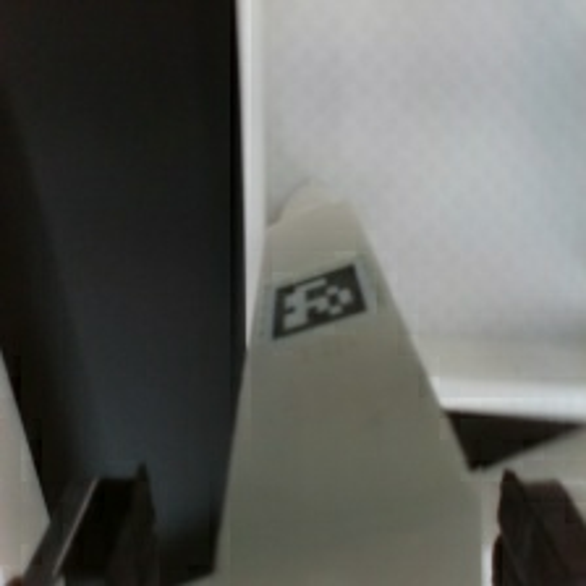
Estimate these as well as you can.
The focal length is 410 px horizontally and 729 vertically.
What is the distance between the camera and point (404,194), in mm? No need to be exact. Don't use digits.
one hundred seventy-two millimetres
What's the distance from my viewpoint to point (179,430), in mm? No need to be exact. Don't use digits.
one hundred ninety millimetres
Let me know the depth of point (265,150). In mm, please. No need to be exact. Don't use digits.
one hundred sixty-nine millimetres
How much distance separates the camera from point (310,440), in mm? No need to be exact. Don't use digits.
sixty-seven millimetres
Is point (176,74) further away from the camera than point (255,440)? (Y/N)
Y
